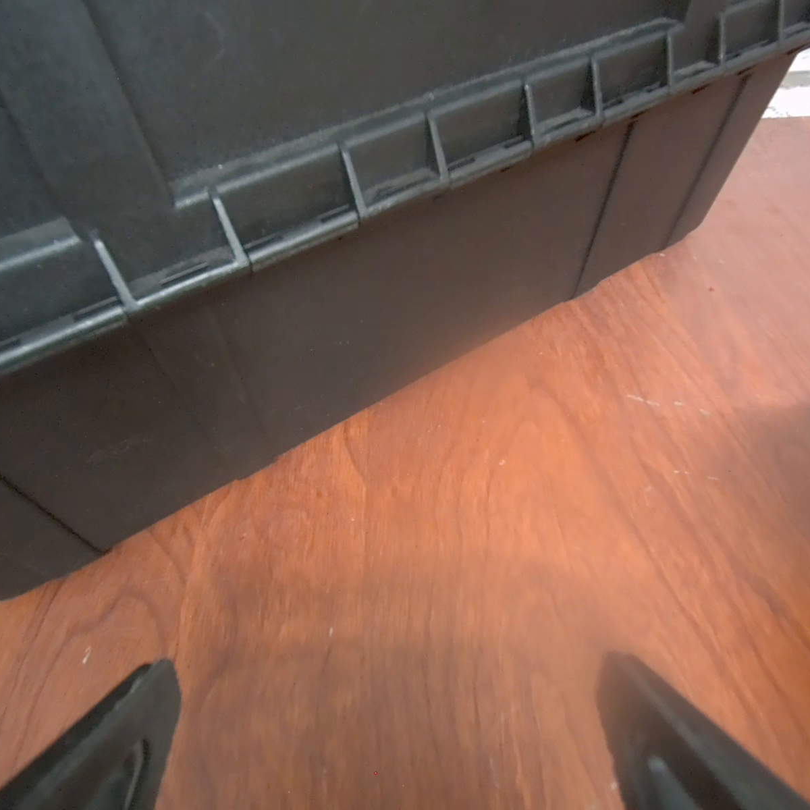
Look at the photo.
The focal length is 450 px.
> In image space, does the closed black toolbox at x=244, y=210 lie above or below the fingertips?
above
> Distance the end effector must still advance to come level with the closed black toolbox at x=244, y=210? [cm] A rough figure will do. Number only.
5
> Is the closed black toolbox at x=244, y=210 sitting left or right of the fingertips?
left
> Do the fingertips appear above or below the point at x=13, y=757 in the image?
above
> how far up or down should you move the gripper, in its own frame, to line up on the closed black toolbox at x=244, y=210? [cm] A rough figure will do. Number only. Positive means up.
8
